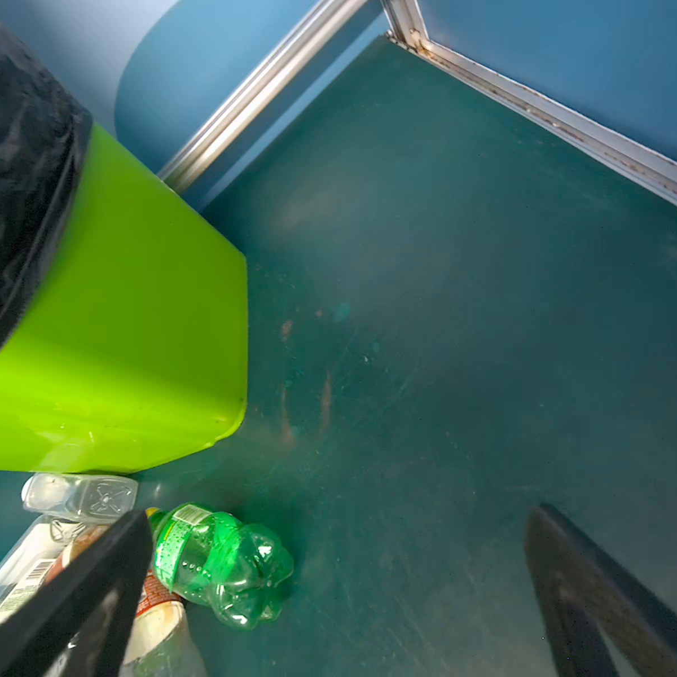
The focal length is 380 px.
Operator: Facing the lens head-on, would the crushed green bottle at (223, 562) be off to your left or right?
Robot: Right
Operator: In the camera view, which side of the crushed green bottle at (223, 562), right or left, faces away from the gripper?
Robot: Left
